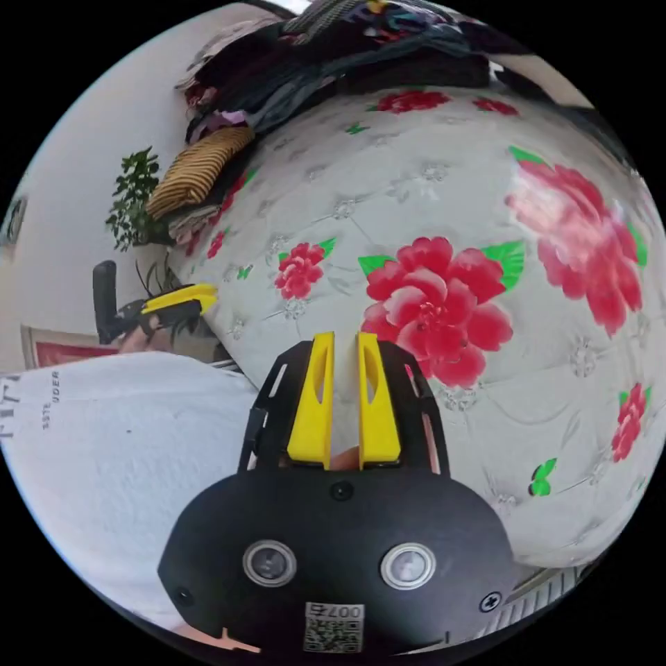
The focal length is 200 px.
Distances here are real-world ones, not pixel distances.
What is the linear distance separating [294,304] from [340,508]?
0.802 feet

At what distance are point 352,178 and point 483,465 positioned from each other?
385 mm

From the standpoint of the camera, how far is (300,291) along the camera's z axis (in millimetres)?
257

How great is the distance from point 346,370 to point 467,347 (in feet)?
0.396

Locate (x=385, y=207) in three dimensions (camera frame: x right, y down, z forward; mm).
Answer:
(63, -161, 204)

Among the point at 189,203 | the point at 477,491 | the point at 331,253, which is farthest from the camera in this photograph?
the point at 189,203

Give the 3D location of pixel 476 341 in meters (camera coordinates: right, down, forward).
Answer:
(0.123, 0.002, 0.143)

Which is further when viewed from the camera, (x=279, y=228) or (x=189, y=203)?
(x=189, y=203)

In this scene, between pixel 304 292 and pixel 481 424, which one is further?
pixel 304 292

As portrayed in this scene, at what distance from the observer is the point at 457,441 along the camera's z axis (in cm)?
13.4

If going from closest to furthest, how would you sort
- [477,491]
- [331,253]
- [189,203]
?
1. [477,491]
2. [331,253]
3. [189,203]

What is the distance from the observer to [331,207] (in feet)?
0.819

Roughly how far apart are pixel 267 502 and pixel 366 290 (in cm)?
19.9

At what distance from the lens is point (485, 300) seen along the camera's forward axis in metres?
0.142

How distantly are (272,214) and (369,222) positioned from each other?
0.219 metres

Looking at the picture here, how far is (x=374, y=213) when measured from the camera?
8.33 inches

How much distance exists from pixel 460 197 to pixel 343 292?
0.177m

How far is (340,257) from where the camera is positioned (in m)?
0.229

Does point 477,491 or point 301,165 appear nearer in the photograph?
point 477,491

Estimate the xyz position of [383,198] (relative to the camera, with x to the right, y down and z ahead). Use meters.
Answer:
(0.062, -0.178, 0.207)

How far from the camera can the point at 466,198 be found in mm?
150

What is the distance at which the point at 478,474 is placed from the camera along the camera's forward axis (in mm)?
117

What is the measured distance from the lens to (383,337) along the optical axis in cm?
19.0
